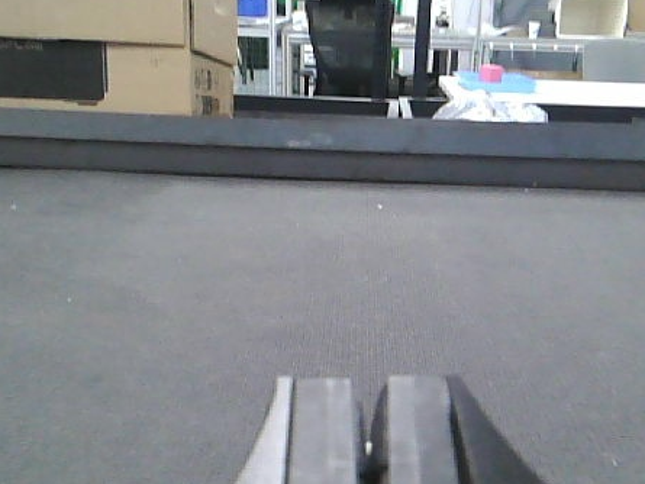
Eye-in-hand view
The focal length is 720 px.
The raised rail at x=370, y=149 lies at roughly 92.9 cm from the camera.
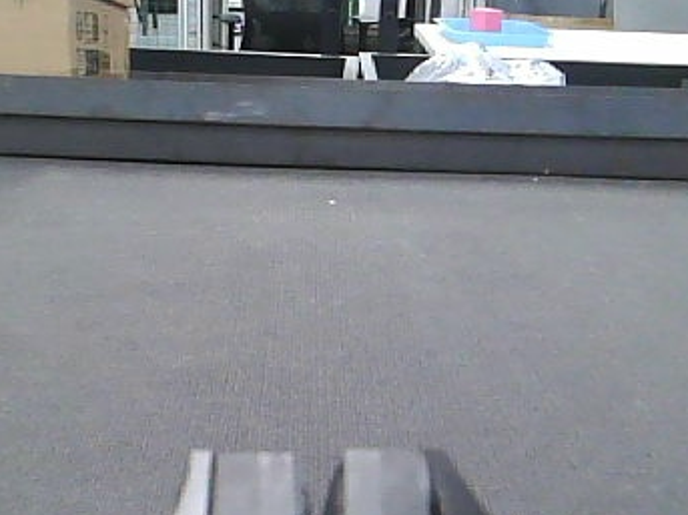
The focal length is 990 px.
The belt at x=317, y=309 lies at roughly 60.6 cm from the camera.
